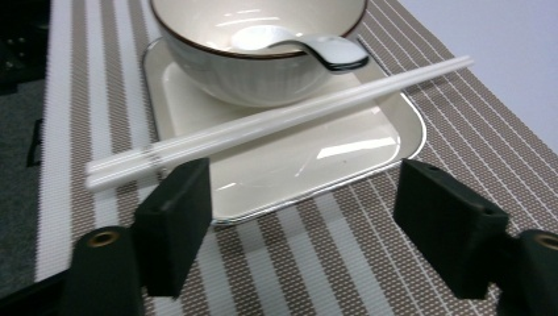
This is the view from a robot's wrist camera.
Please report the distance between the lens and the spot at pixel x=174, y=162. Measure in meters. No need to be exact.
That's 0.15 metres.

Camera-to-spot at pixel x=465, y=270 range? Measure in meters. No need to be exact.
I'd say 0.07 metres.

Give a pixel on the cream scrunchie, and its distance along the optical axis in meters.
I can't see the cream scrunchie here.

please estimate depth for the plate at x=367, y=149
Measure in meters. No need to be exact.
The plate at x=367, y=149 sits about 0.18 metres away.

